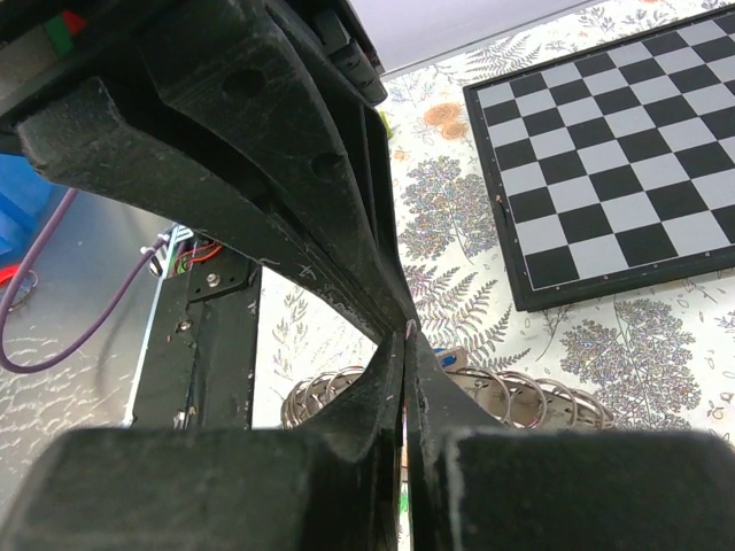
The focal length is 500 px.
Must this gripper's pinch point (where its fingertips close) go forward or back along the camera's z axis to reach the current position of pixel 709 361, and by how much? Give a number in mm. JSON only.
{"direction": "forward", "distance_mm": 162}

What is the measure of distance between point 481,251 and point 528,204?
58 mm

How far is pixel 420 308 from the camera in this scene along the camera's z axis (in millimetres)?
424

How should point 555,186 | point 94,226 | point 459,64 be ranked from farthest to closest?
point 94,226, point 459,64, point 555,186

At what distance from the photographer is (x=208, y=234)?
12.9 centimetres

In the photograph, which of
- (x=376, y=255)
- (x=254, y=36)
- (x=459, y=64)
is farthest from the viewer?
(x=459, y=64)

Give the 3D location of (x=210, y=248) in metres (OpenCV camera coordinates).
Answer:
(-0.174, -0.030, 0.571)

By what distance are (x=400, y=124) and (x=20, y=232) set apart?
0.551m

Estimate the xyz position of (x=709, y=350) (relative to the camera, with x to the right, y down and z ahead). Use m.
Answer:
(0.230, 0.051, 0.315)

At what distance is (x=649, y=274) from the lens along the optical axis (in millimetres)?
344

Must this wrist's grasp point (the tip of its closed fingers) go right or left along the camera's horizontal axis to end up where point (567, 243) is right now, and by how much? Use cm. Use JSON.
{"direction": "right", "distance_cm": 14.8}

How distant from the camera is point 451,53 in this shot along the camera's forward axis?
0.662 m

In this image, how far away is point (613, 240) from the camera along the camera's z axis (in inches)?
14.58

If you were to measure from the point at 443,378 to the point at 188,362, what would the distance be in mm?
424

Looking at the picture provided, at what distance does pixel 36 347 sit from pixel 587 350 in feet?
1.911

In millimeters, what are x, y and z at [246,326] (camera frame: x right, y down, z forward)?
(-115, 49, 486)

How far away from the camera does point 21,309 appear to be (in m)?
0.643

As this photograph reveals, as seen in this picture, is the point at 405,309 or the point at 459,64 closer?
the point at 405,309

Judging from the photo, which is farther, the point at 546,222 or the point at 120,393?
the point at 120,393

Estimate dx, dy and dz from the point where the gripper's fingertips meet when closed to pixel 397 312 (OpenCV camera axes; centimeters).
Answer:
(-0.1, -0.8, 1.1)

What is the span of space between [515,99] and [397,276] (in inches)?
16.66

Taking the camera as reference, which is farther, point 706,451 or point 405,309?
point 405,309

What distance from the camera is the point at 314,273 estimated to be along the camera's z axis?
5.66 inches

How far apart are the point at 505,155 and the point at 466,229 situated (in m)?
0.084

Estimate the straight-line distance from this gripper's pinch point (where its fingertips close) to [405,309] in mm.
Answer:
17

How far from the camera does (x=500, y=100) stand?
52.9cm

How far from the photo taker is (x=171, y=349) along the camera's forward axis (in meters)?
0.499
